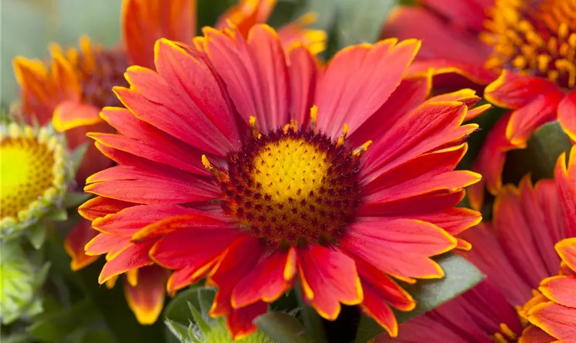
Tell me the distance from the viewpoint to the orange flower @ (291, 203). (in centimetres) Roughly 16.5 cm.
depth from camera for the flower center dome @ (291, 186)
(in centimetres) Roughly 16.6 cm.
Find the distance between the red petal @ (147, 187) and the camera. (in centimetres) Roughly 15.9 cm.
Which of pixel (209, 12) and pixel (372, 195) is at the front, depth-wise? Pixel (372, 195).
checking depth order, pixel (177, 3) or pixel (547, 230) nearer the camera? Pixel (547, 230).
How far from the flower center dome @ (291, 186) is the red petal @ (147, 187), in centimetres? Roughly 2.7 cm.
